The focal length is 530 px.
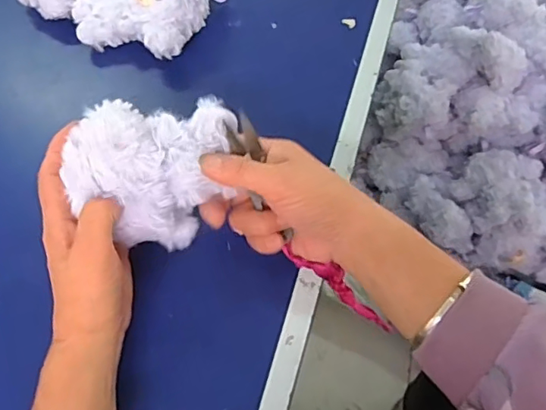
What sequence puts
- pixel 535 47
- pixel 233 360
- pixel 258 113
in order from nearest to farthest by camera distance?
pixel 233 360 → pixel 258 113 → pixel 535 47

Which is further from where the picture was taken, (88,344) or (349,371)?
(349,371)

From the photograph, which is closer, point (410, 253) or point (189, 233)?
point (410, 253)

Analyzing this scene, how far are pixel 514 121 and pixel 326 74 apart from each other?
0.494 meters

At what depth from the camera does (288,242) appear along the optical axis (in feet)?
1.341

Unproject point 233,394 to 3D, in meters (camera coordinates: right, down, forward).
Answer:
(-0.030, 0.134, 0.393)

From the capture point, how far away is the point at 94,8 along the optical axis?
509 mm

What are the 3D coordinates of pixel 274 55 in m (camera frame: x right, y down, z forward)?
(0.000, -0.153, 0.524)

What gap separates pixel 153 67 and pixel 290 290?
0.883 feet

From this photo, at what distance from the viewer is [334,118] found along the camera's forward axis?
1.604 ft

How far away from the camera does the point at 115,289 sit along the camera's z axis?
36.0cm

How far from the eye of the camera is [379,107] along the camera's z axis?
93.7 cm

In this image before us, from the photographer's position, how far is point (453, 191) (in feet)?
3.043

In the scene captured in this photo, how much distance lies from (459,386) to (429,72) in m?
0.671

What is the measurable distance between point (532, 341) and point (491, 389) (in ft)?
0.127

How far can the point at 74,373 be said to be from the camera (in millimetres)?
342

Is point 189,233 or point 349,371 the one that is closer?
point 189,233

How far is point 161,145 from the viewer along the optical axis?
35.6cm

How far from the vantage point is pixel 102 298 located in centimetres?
35.0

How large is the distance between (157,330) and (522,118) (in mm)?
716

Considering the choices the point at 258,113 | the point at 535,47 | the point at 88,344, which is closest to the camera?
the point at 88,344

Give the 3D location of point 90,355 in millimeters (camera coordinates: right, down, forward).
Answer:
(-121, 98, 350)

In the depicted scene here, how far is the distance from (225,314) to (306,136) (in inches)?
7.01
